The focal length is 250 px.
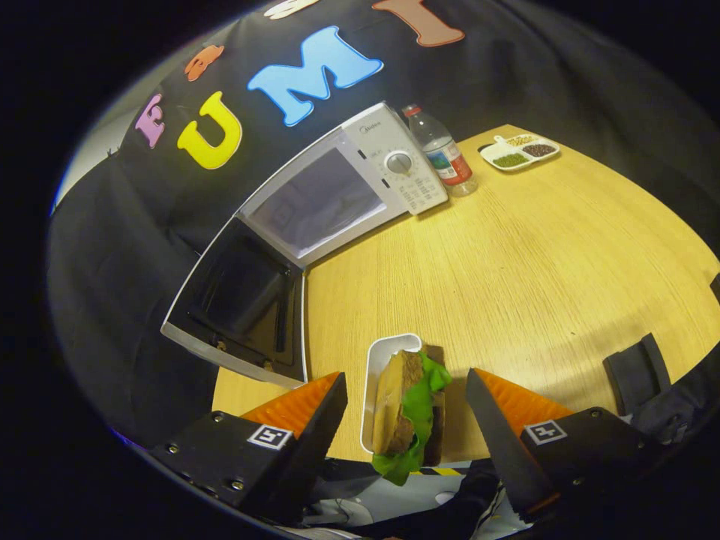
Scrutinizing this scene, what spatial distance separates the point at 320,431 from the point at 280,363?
0.278m

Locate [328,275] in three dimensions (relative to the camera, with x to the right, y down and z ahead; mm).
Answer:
(-69, 13, 525)

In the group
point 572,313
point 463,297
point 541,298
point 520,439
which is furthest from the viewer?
point 463,297

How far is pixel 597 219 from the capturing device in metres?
0.194

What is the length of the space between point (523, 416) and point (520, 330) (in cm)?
15.8

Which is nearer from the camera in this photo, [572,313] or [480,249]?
[572,313]

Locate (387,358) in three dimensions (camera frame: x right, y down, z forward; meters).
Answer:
(0.028, 0.116, 0.265)

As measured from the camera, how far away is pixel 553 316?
7.07 inches

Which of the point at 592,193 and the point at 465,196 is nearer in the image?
the point at 592,193

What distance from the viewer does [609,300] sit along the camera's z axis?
14.2 centimetres

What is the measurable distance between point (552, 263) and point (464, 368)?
168 millimetres

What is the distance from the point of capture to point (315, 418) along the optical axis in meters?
0.089

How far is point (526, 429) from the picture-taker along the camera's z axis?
0.182 ft

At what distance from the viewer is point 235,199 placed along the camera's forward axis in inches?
32.54

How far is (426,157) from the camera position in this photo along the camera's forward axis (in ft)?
1.188

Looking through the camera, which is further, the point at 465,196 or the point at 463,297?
the point at 465,196

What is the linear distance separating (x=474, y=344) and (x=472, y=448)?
0.126 m

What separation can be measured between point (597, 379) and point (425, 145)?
1.420ft

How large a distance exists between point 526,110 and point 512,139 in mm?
212

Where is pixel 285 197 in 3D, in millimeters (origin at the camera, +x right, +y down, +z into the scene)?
(-156, -166, 464)

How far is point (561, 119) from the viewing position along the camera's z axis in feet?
1.319

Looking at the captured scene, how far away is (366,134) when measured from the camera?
323 millimetres

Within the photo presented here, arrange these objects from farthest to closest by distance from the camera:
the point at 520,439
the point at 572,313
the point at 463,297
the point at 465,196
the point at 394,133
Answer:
1. the point at 465,196
2. the point at 394,133
3. the point at 463,297
4. the point at 572,313
5. the point at 520,439
